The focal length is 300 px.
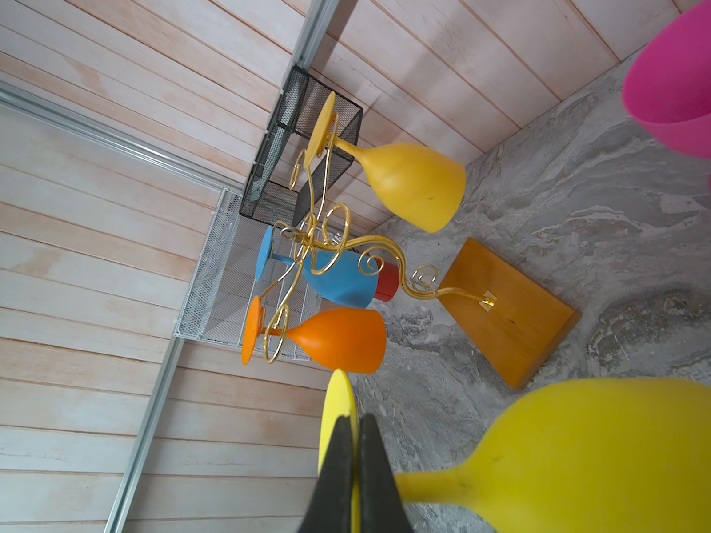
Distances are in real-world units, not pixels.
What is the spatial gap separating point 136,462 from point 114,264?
40.4cm

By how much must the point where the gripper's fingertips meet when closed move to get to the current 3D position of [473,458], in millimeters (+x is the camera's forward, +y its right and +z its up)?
(26, 49, -23)

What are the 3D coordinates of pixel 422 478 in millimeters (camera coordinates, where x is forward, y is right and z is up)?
(112, 25, -74)

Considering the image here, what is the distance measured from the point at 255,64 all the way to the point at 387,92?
9.43 inches

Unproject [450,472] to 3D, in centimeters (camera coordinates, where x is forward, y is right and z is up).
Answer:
(11.7, 3.7, -7.5)

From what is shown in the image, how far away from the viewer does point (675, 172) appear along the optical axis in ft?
1.041

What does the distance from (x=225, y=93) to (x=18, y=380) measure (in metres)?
0.665

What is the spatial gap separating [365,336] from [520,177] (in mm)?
360

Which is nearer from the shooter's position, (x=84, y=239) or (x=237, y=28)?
(x=237, y=28)

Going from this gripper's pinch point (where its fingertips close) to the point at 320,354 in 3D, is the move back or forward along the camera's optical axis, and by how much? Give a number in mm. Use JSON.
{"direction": "forward", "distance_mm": 272}

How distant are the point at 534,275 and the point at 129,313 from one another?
0.818 meters

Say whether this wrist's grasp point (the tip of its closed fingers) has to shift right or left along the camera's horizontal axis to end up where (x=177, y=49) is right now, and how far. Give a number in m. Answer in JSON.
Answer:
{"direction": "left", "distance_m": 0.316}

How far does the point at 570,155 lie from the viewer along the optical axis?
1.395 feet

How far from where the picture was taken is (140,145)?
73.1 centimetres

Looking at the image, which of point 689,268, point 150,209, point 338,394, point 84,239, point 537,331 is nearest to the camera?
point 338,394

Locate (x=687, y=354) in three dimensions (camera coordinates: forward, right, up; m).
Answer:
(0.276, 0.304, -0.075)

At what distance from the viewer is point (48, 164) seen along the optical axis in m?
0.662

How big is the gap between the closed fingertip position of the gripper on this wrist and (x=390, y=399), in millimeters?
580

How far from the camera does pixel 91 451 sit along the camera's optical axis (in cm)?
60.3

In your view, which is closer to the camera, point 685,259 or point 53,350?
point 685,259

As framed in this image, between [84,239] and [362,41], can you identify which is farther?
[84,239]

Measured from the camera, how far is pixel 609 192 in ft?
1.207

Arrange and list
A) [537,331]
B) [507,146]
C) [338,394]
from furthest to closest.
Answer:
1. [507,146]
2. [537,331]
3. [338,394]

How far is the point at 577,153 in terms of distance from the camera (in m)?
0.416

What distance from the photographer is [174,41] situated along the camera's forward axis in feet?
1.672

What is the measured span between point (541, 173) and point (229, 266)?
0.721 m

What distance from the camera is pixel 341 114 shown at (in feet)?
1.850
